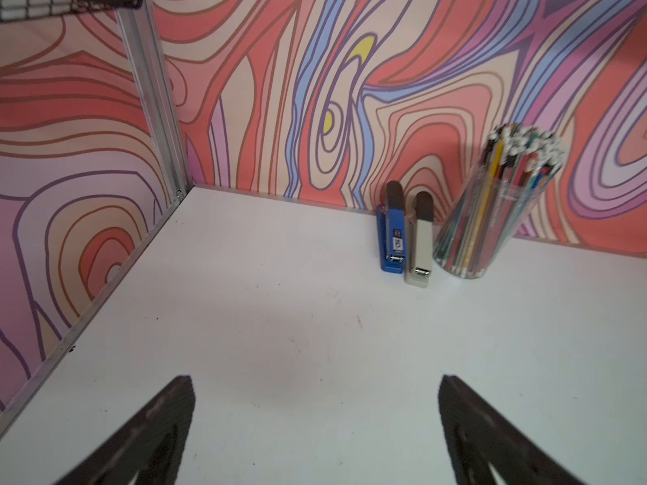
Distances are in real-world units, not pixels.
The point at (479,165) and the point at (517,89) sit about 0.149 metres from each other.
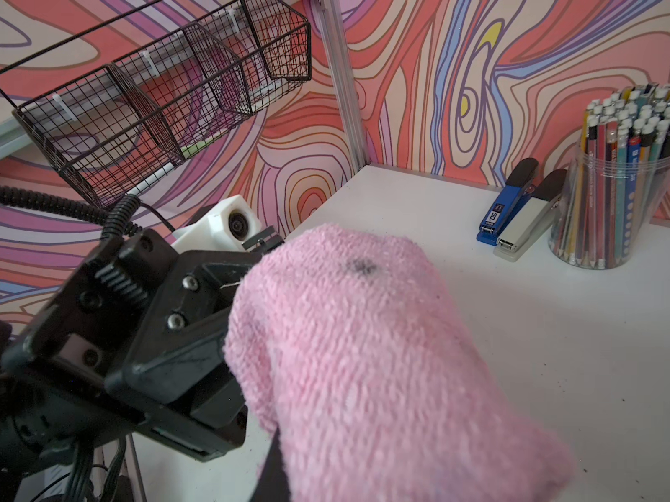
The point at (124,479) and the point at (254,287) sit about 0.483 metres from each other.
